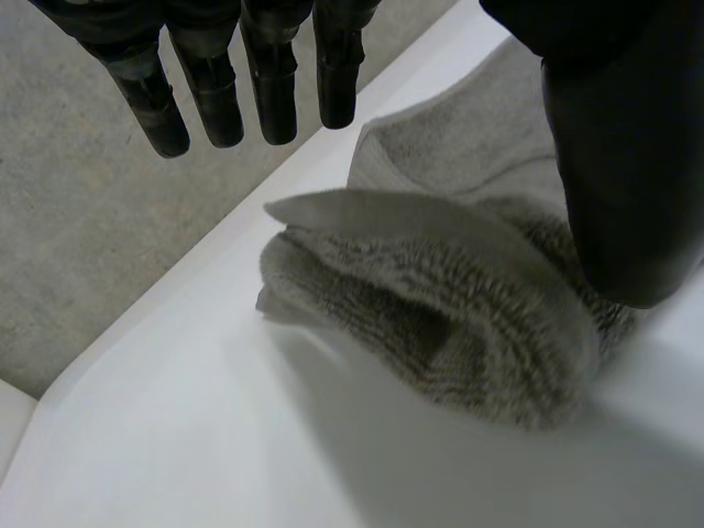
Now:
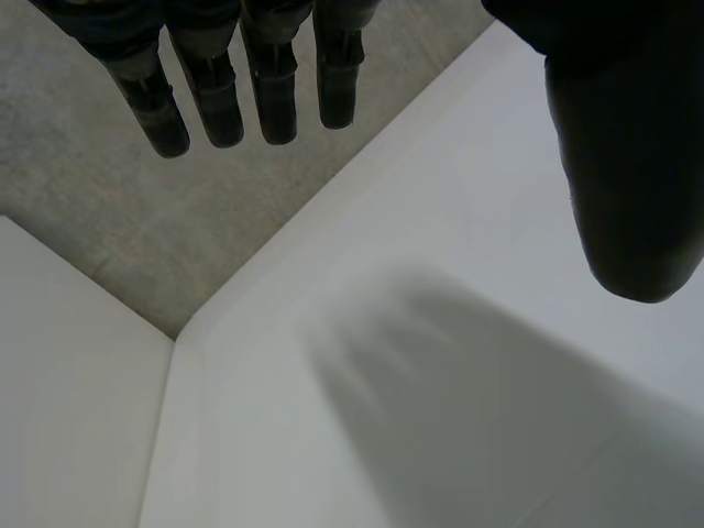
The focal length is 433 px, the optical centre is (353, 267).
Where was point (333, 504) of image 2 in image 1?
out of view
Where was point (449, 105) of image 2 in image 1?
[335, 149]
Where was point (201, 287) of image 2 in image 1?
[74, 337]
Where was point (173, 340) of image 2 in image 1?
[36, 399]
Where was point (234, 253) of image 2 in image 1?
[114, 299]
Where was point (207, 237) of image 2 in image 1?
[80, 281]
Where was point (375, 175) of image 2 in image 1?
[259, 219]
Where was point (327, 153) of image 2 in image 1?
[218, 192]
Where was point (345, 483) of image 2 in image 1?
out of view
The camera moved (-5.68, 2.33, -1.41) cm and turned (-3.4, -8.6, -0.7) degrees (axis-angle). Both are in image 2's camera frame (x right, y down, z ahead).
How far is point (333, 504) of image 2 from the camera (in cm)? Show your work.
Match in image 1: out of view, so can't triangulate
Estimated depth ≈ 21.1 cm
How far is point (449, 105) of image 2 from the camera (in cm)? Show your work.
Match in image 1: (335, 149)
Lens distortion: small
Corrected for the turn = (335, 149) rotated by (3.4, 8.6, 0.7) degrees = (402, 120)
Shift in x = 402 - 449 = -47 px
Pixels from centre = 402 - 353 = 49 px
Depth = (focal length * move right - pixels from centre * move ahead) / shift = (433 * (-5.68) - 49 * (-1.41)) / (-47) = (-2459.44 - (-69.09)) / (-47) = -2390.35 / (-47) = 50.9 cm
